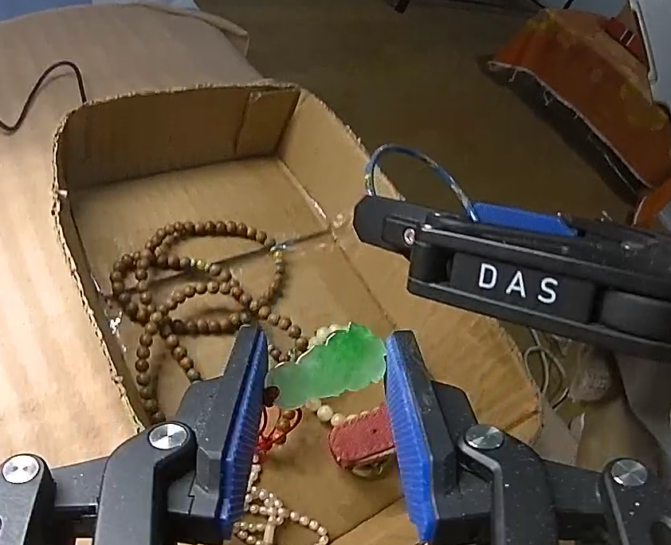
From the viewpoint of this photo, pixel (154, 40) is 0.40 meters away.
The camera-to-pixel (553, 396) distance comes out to 0.74 meters.
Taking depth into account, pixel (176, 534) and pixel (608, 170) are 1.58 meters apart.
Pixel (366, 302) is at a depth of 0.30 meters.
